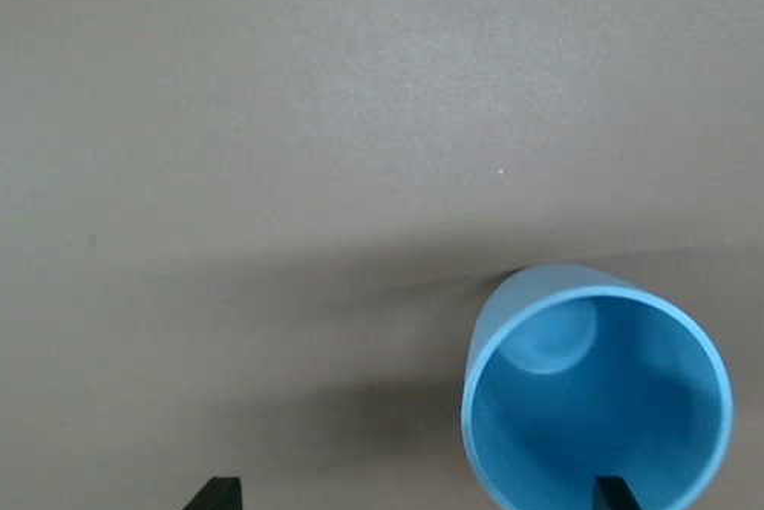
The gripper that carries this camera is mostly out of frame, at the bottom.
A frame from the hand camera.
[request] State the distance between the gripper fingertips and the blue cup. [cm] Leave out the unit.
[reply] 12.1
